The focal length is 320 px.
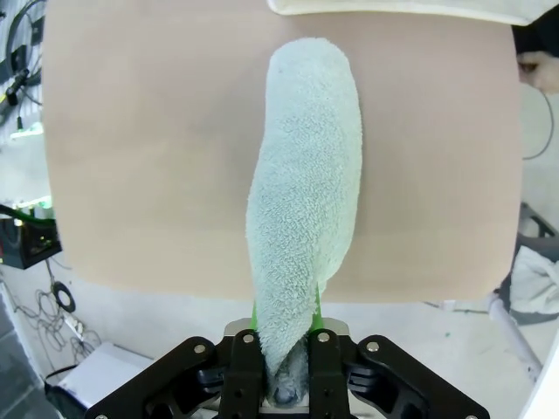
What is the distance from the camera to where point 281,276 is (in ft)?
0.378

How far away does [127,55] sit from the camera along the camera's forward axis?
0.305 meters

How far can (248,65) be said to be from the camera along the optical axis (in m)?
0.283

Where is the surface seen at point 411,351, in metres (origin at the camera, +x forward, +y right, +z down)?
(1.303, 0.617, 0.630)

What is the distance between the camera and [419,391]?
7.5cm

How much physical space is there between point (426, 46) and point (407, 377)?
11.04 inches

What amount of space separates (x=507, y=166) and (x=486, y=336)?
1.370 metres

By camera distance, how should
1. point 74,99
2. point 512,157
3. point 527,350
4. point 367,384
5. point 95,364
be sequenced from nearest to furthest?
point 367,384 → point 512,157 → point 74,99 → point 527,350 → point 95,364

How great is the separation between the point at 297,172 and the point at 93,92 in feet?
1.115

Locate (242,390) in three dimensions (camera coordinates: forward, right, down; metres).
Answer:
(0.079, -0.010, 0.049)

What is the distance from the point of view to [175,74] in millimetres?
300

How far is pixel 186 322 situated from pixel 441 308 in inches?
48.36

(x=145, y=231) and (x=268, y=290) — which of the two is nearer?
(x=268, y=290)

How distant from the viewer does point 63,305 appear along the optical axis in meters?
1.742

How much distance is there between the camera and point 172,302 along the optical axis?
58.98 inches

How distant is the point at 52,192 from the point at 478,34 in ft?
1.861

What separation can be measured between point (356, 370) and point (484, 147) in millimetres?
263

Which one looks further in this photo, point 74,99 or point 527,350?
point 527,350

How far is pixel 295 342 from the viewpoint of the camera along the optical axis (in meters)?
0.105

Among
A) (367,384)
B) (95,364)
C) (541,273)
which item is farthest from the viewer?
(95,364)

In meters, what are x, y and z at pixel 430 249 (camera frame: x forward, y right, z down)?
(0.293, 0.151, 0.033)

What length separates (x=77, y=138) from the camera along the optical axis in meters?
0.348

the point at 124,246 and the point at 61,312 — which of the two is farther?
the point at 61,312
